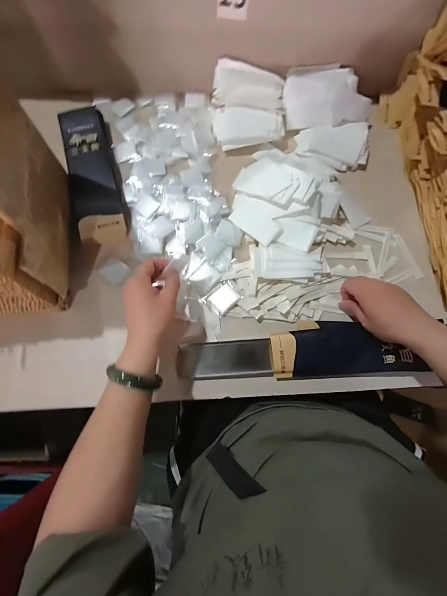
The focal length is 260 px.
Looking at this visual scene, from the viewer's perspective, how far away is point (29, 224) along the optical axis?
32.9cm

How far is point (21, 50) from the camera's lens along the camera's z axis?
18.20 inches

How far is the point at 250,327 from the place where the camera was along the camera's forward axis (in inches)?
17.19

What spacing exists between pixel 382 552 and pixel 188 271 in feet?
1.289

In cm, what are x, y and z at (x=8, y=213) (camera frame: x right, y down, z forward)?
(-24.7, -9.7, 29.8)

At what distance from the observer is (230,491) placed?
300mm

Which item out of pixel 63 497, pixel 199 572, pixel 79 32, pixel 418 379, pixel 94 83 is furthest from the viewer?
pixel 94 83

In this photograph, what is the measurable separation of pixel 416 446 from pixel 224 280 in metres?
0.422

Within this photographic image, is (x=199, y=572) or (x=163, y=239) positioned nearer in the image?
(x=199, y=572)

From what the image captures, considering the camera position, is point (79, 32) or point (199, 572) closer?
point (199, 572)

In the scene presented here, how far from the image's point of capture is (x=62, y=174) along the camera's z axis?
1.437ft

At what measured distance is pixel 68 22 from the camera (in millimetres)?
451

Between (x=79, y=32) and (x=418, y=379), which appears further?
(x=79, y=32)

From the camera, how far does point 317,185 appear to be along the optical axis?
0.422m

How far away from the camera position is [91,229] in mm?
437

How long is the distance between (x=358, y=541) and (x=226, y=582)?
10.6cm

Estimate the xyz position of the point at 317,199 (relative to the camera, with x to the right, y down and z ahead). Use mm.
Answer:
(159, -165, 436)

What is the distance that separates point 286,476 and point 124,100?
72.4 cm

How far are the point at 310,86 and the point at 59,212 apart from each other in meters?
0.482

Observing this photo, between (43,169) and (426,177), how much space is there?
0.640 meters

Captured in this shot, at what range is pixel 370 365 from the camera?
41.1 cm

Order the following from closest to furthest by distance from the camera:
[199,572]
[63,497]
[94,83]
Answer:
[199,572] < [63,497] < [94,83]

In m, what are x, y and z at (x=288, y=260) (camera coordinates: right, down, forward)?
(0.110, -0.064, 0.435)
